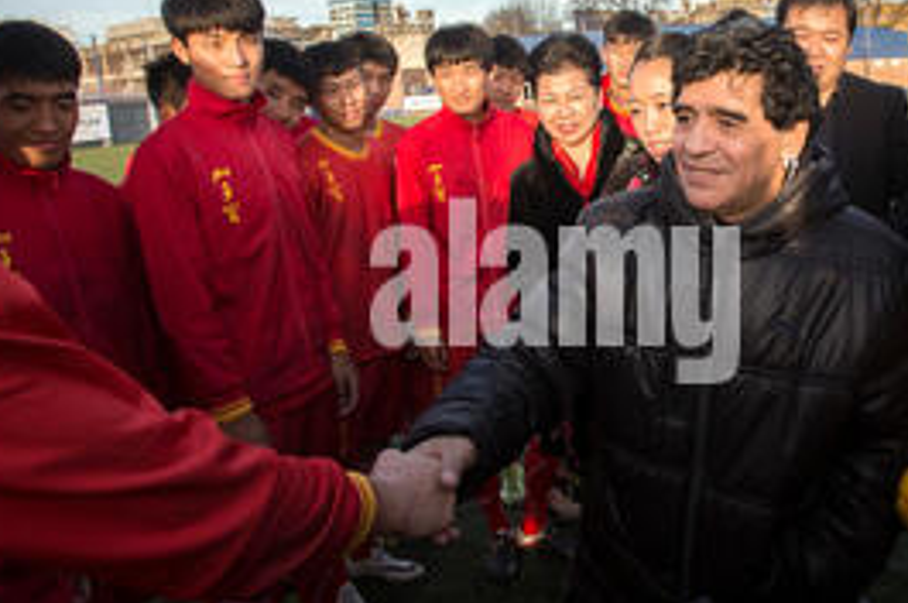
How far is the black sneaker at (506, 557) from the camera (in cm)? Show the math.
Edges: (503, 532), (503, 583)
Actual span across the view ≈ 28.9 cm
Span in pixels = 583 − 532 = 51 px
Focal length ≈ 750 px
Depth = focal length × actual span ÷ span in pixels = 750 × 28.9 ÷ 51 = 425.0 cm
